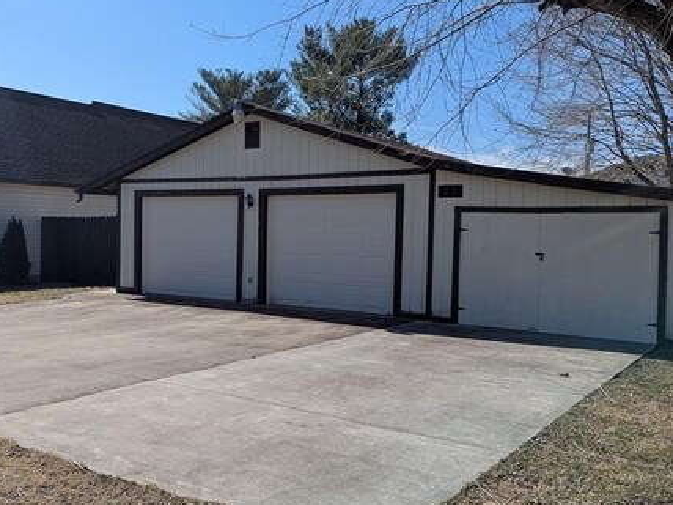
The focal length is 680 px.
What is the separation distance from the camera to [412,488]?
4146mm

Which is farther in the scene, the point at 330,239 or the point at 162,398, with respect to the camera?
the point at 330,239

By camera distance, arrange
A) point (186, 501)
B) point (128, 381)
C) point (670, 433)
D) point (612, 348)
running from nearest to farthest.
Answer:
point (186, 501)
point (670, 433)
point (128, 381)
point (612, 348)

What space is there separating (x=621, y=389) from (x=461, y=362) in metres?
1.80

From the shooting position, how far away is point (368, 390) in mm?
6597

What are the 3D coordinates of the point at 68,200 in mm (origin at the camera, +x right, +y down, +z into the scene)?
(-7838, -1519, 19546)

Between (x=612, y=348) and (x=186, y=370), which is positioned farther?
(x=612, y=348)

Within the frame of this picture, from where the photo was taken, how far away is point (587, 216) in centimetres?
1048

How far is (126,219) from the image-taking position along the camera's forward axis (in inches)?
614

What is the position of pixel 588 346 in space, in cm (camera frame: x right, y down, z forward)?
(345, 129, 965)

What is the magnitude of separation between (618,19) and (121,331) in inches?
300

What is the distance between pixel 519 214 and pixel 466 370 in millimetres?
4024

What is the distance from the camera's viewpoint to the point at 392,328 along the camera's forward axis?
10.9m

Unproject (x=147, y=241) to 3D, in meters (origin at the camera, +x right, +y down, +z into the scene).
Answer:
(-4.35, -0.26, 15.46)

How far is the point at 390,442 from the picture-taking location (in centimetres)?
500

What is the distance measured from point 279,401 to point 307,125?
751cm

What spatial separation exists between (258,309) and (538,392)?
23.1 ft

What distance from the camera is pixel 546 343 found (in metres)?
9.86

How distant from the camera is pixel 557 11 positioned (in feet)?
22.5

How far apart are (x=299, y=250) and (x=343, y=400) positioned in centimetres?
735

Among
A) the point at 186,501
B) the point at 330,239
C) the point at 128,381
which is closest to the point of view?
the point at 186,501

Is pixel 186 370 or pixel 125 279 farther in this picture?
pixel 125 279

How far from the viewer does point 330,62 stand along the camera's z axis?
745 cm
